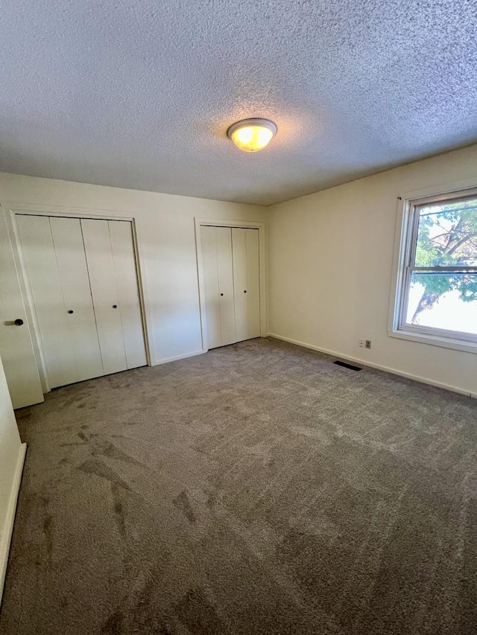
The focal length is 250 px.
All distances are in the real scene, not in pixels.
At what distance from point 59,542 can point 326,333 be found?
11.5ft

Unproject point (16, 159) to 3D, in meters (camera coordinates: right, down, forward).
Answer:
(-1.96, -1.40, 2.22)

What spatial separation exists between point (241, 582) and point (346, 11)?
7.96 feet

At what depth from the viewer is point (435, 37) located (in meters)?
1.13

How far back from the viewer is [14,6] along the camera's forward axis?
92 centimetres

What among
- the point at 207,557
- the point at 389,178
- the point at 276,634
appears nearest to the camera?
the point at 276,634

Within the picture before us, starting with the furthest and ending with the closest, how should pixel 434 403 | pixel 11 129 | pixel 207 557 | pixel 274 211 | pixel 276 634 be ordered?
1. pixel 274 211
2. pixel 434 403
3. pixel 11 129
4. pixel 207 557
5. pixel 276 634

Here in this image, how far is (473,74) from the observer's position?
1360 mm

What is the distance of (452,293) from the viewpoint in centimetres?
261

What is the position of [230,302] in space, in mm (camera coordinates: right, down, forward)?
(-135, -258, 4352)

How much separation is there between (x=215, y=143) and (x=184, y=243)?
1737 mm

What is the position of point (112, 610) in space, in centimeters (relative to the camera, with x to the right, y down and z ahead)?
(-51, 120, 103)

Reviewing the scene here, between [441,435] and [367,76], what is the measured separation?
2482mm

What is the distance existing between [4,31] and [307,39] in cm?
126

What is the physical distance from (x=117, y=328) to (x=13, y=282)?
3.81 feet

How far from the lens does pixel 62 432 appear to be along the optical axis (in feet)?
7.26

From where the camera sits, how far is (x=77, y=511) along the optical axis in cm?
147

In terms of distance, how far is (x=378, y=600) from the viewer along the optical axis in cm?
103

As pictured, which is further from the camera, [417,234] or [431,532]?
[417,234]

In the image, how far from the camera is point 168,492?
1578 millimetres

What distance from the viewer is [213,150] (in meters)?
2.17

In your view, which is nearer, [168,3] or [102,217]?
[168,3]

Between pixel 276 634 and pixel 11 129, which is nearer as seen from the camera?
pixel 276 634
